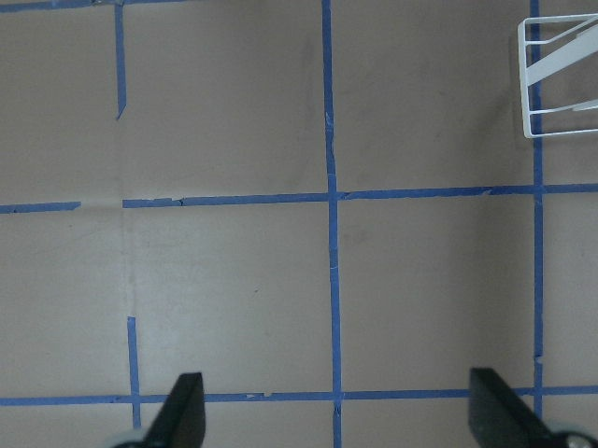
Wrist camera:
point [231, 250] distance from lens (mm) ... 515
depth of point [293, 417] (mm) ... 522
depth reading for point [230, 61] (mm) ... 504
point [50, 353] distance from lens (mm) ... 526
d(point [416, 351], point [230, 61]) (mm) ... 407
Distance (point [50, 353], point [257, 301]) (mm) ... 262
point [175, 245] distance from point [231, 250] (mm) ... 67
